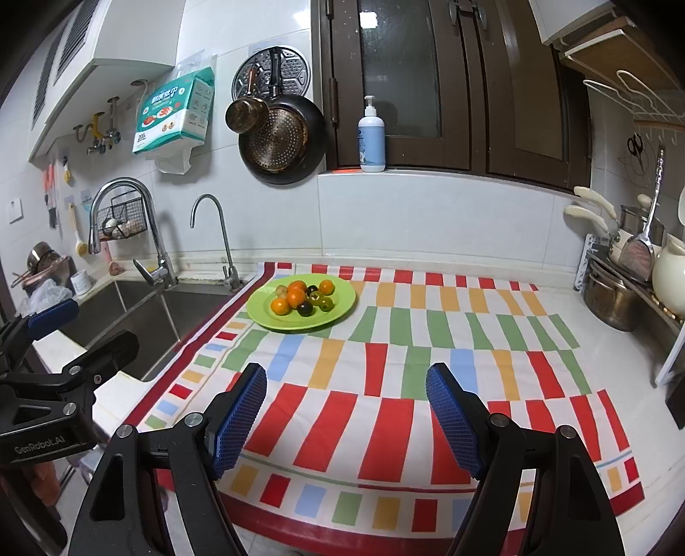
What distance separates the green plate located at 261,319 from the camera?
A: 24.6 cm
B: 45.9 cm
Answer: B
distance camera the spot at 219,120
A: 11.3 cm
B: 24.3 cm
C: 52.2 cm
D: 112.5 cm
Answer: C
please estimate depth for the spot at 124,300
A: 108.8 cm
B: 68.2 cm
C: 42.7 cm
D: 26.8 cm
Answer: B
The spot at 238,278 — depth?
A: 64.3 cm
B: 94.1 cm
Answer: A
I'd like the distance from the camera to the spot at 306,246.
A: 21.9 cm
B: 66.0 cm
C: 31.6 cm
D: 45.7 cm
Answer: B
The spot at 219,120 is how far from the green plate located at 261,319?
A: 105.5 cm
B: 53.7 cm
Answer: B
